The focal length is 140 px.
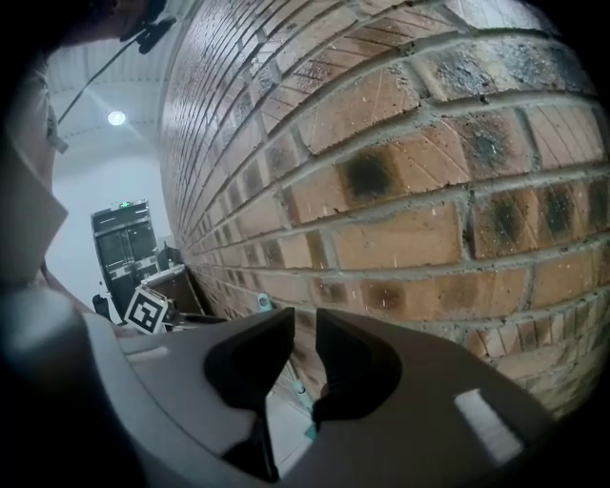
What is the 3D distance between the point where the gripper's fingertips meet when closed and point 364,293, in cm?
7.8

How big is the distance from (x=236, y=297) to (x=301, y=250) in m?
0.382

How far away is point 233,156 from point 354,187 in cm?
22.3

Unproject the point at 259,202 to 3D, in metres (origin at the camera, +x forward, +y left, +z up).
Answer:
(0.208, 0.069, 0.056)

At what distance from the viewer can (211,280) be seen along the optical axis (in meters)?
0.647

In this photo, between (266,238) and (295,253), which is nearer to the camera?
(295,253)

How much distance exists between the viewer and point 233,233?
11.58 inches

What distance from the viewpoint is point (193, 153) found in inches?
15.09

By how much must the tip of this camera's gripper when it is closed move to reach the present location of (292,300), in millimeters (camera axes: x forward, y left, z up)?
(121, 16, -49)

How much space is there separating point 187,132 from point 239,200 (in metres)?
0.535

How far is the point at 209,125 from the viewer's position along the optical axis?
10.35 inches

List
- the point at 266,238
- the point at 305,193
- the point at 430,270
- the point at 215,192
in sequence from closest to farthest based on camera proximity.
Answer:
the point at 430,270 → the point at 305,193 → the point at 266,238 → the point at 215,192

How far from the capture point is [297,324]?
0.243m

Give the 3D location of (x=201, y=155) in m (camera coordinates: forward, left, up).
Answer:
(0.330, 0.302, 0.243)

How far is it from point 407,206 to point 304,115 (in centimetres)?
13.4

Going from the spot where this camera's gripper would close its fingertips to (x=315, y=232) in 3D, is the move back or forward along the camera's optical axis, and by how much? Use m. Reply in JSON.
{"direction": "forward", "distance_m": 0.053}

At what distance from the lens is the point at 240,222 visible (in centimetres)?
26.3

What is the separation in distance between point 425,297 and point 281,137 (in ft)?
0.743

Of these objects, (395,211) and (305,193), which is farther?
(305,193)

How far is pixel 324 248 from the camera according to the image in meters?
0.158

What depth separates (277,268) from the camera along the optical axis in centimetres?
22.6

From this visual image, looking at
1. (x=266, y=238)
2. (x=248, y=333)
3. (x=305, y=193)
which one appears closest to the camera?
(x=248, y=333)

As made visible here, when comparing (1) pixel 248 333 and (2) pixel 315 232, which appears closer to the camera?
(1) pixel 248 333

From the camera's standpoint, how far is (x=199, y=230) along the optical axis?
0.518 meters

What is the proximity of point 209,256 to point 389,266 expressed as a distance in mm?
620

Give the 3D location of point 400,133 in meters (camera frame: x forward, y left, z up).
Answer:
(0.083, -0.072, 0.080)

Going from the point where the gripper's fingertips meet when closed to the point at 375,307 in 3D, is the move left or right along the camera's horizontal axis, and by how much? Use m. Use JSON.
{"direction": "right", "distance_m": 0.081}
